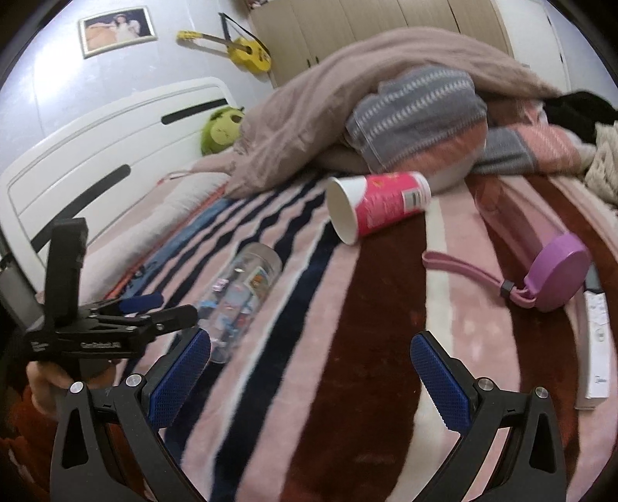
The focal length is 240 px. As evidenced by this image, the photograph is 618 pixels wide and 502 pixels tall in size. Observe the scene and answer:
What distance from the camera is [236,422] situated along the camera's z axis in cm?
15.9

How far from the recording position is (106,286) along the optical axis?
1.176ft

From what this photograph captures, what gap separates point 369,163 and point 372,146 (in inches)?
1.53

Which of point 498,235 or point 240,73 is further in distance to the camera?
point 240,73

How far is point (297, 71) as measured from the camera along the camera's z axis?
5.211ft

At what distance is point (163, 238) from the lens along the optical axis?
1.673ft

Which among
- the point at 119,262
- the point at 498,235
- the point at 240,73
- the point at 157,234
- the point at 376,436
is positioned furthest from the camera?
the point at 240,73

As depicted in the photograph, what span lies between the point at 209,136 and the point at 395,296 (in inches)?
46.75

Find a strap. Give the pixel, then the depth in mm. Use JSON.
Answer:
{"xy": [468, 268], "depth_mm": 186}

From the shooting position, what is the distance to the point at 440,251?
0.228 meters

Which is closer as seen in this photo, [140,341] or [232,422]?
[140,341]

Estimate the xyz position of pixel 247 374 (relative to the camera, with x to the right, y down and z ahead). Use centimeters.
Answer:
(-5.5, 10.2, 19.5)

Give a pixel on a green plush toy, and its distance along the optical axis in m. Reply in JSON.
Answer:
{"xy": [221, 129], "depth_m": 1.022}

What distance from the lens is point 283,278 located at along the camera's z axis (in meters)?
0.289

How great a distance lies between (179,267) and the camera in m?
0.394

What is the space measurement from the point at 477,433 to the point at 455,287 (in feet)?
0.558

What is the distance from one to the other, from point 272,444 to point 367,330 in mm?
120

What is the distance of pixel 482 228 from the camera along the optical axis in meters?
0.230

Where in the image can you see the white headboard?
(97, 154)

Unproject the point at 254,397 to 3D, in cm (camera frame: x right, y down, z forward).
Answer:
(-4.5, 11.4, 17.4)

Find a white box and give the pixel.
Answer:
[596, 344]
